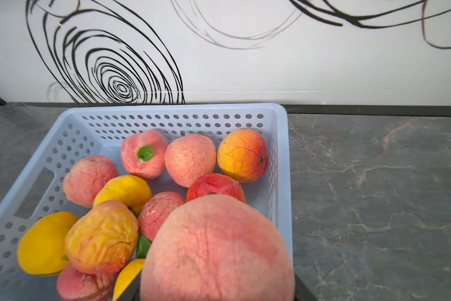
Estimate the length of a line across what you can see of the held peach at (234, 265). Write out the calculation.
Physical span ≈ 5.7 cm
Opposite edges: (144, 265), (292, 265)
Span in the image = 292 − 144 = 148 px
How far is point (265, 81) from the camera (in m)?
0.339
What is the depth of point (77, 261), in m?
0.176
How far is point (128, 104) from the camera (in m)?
0.458
